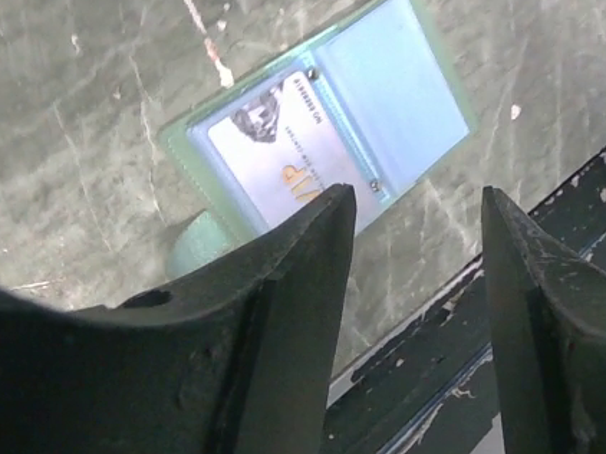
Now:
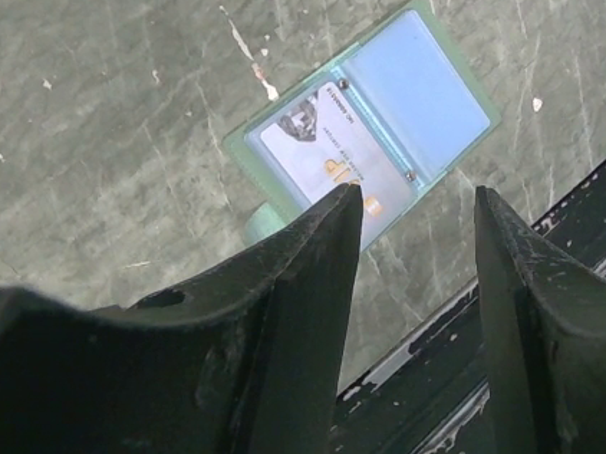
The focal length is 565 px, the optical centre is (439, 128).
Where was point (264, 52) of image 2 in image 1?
[221, 25]
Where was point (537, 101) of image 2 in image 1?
[516, 108]
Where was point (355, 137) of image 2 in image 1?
[321, 139]
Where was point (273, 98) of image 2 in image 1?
[227, 84]
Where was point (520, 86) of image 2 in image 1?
[501, 91]
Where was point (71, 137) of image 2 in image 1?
out of view
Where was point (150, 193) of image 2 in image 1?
[55, 194]
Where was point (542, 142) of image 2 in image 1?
[514, 154]
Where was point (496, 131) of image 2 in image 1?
[470, 139]
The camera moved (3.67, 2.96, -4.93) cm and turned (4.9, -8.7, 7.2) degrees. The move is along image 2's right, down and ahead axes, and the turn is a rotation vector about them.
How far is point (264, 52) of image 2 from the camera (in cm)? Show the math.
In image 1: (221, 25)
Lens distortion: small
Without the rotation = (221, 25) rotated by (-4.9, 8.7, -7.2) degrees = (309, 99)
Disparity in y = 99 - 52 = 47 px
Pixels from centre = 99 - 128 = -29 px
Depth = (focal length × move down - pixels from centre × move ahead) / disparity = (565 × 2.96 - (-29) × (-4.93)) / 47 = (1672.4 - 142.97) / 47 = 1529.43 / 47 = 32.5 cm
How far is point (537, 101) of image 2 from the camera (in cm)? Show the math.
In image 1: (516, 108)
Lens distortion: small
Without the rotation = (516, 108) rotated by (-4.9, 8.7, -7.2) degrees = (606, 141)
Disparity in x = 606 - 537 = 69 px
Pixels from centre = 606 - 439 = 167 px
Depth = (focal length × move right - pixels from centre × move ahead) / disparity = (565 × 3.67 - 167 × (-4.93)) / 69 = (2073.55 - (-823.31)) / 69 = 2896.86 / 69 = 42.0 cm
